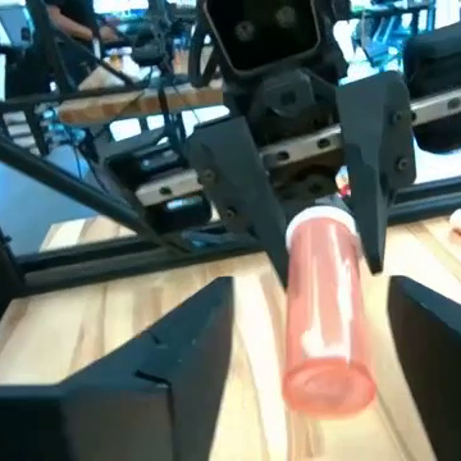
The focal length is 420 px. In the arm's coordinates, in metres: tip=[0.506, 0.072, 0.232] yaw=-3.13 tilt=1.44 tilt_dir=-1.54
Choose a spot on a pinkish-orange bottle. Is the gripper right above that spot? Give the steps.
Pinkish-orange bottle: at (328, 386)
Where the gripper would land: (321, 297)
Gap right in the picture ≈ -0.001 m
Gap up in the picture ≈ -0.024 m
Picture right, in the arm's axes = (cos(yaw), sin(yaw)) = (cos(-3.13), sin(-3.13)) = (-1.000, -0.012)
Picture up, in the arm's axes = (-sin(yaw), cos(yaw)) = (0.012, -1.000)
Move = gap right * picture right + gap up * picture up = -0.001 * (-1.000, -0.012) + (-0.024) * (0.012, -1.000) = (0.001, 0.024) m
Goal = tip + move = (0.506, 0.072) + (0.001, 0.024) = (0.507, 0.096) m
Length of the move = sqrt(0.001^2 + 0.024^2) = 0.024 m
Lined up (within 0.02 m)? 0.024 >= 0.02, so no
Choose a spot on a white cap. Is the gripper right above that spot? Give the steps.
White cap: at (319, 211)
Where the gripper would land: (321, 297)
Gap right in the picture ≈ 0.002 m
Gap up in the picture ≈ 0.036 m
Picture right, in the arm's axes = (cos(yaw), sin(yaw)) = (cos(-3.13), sin(-3.13)) = (-1.000, -0.012)
Picture up, in the arm's axes = (-sin(yaw), cos(yaw)) = (0.012, -1.000)
Move = gap right * picture right + gap up * picture up = 0.002 * (-1.000, -0.012) + 0.036 * (0.012, -1.000) = (-0.002, -0.036) m
Goal = tip + move = (0.506, 0.072) + (-0.002, -0.036) = (0.504, 0.036) m
Length of the move = sqrt((-0.002)^2 + (-0.036)^2) = 0.036 m
Lined up (within 0.02 m)? 0.036 >= 0.02, so no
